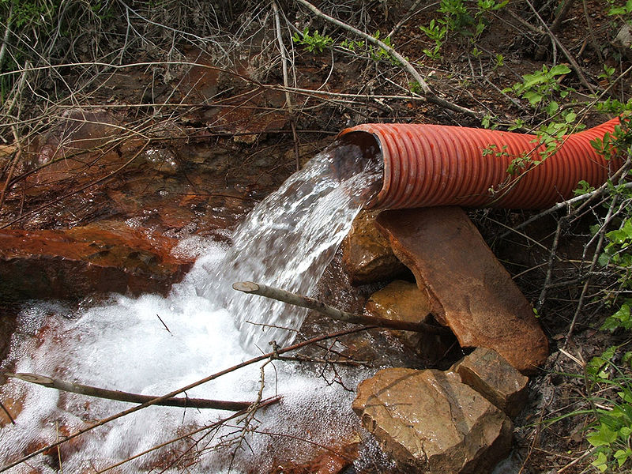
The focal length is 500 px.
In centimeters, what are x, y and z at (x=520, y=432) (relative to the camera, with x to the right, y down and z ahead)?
(112, 107, 273)

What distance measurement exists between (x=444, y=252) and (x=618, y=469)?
55.5 inches

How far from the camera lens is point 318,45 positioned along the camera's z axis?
15.2ft

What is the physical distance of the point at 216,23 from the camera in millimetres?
5672

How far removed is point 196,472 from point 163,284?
1.54 meters

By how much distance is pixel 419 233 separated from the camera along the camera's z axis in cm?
316

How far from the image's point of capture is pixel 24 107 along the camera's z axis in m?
5.22

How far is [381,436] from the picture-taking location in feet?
8.63

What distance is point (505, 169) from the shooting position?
3.10 metres

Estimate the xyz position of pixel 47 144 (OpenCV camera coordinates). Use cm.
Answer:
(-272, -94, 504)

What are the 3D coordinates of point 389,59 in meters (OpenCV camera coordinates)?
(0.66, -1.60, 4.49)

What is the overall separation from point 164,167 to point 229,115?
2.91 ft

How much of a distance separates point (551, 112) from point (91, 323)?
3374 mm

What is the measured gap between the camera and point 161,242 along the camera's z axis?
411 centimetres

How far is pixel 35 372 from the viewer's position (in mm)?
3273

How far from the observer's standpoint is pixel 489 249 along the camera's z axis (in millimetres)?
3170

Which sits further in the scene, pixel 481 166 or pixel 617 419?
pixel 481 166

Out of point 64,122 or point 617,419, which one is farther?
point 64,122

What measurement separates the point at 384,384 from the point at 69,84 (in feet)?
15.9

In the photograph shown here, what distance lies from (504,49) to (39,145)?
4.78 m

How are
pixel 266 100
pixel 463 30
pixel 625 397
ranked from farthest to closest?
pixel 266 100 → pixel 463 30 → pixel 625 397

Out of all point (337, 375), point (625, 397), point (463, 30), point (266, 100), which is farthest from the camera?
point (266, 100)

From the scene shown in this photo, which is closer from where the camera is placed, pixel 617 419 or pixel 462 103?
pixel 617 419
